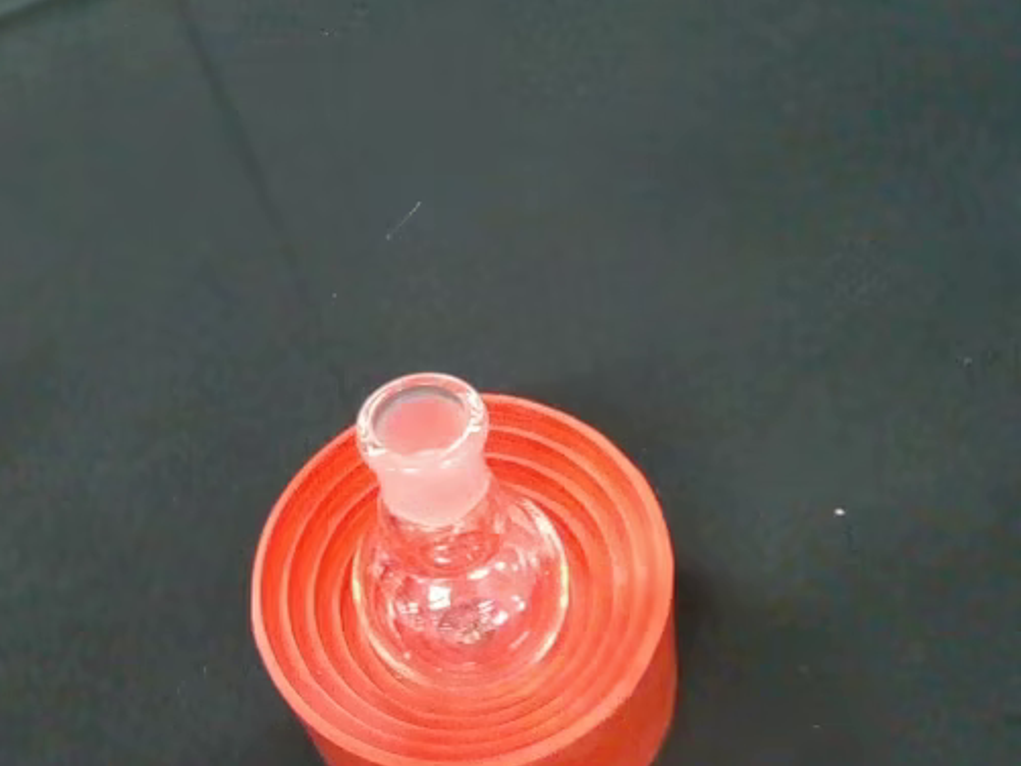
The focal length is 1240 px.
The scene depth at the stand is 28.1 centimeters.
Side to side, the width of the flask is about 4.1 centimeters.
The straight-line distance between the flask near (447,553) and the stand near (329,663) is 4.1 centimeters.
